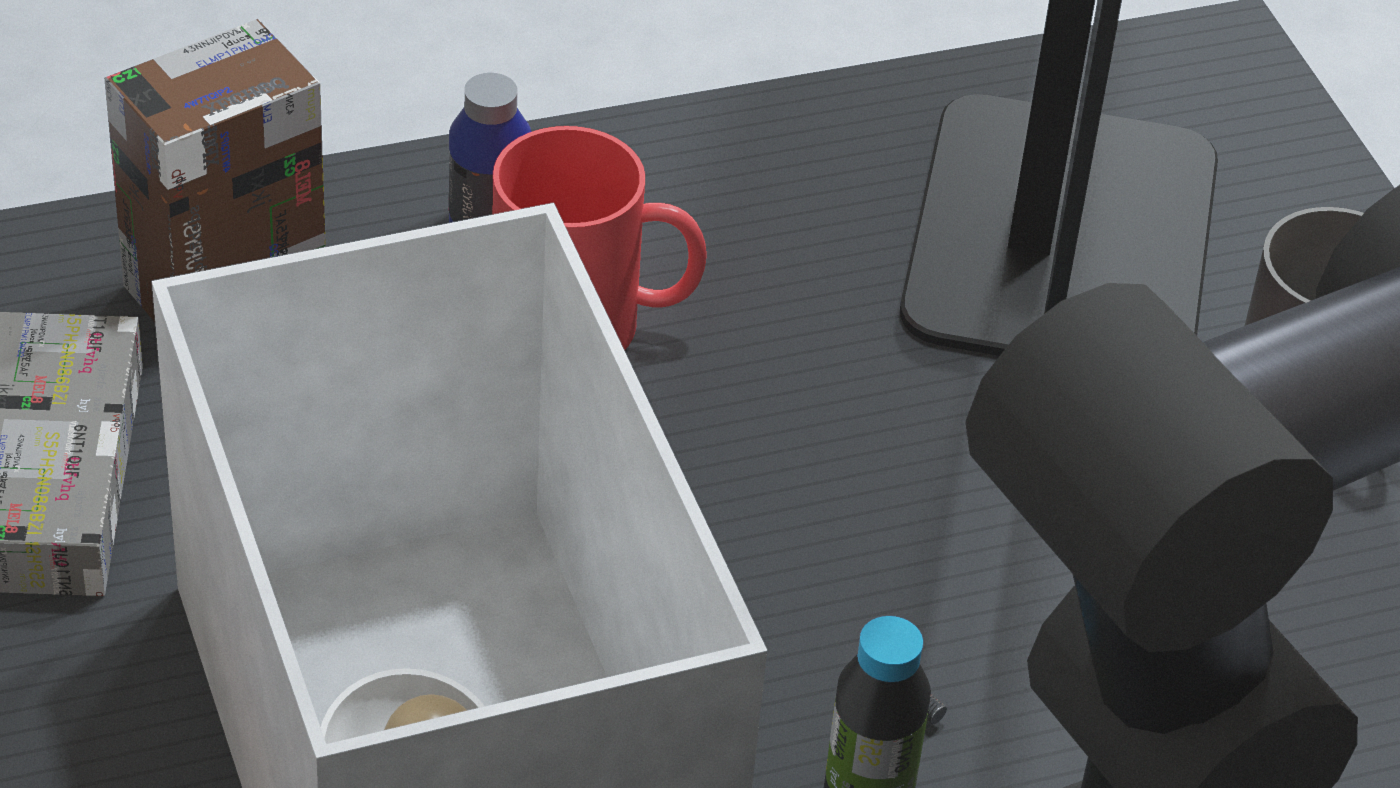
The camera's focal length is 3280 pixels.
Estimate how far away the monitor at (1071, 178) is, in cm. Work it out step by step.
Real span ≈ 17.0 cm
Opposite edges: (931, 162), (1213, 196)
Apparent span = √((1213 − 931)² + (196 − 162)²) = 284 px
Depth = focal length × real span / apparent span = 3280 × 17.0 / 284 = 196.3 cm
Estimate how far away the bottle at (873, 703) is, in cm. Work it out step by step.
Real span ≈ 4.5 cm
Opposite edges: (835, 698), (927, 711)
Apparent span = √((927 − 835)² + (711 − 698)²) = 93 px
Depth = focal length × real span / apparent span = 3280 × 4.5 / 93 = 158.7 cm
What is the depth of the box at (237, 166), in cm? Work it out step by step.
Real span ≈ 11.4 cm
Opposite edges: (114, 178), (322, 159)
Apparent span = √((322 − 114)² + (178 − 159)²) = 209 px
Depth = focal length × real span / apparent span = 3280 × 11.4 / 209 = 178.9 cm
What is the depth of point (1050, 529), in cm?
130.6
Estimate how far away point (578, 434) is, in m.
1.635
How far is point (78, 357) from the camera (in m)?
1.771
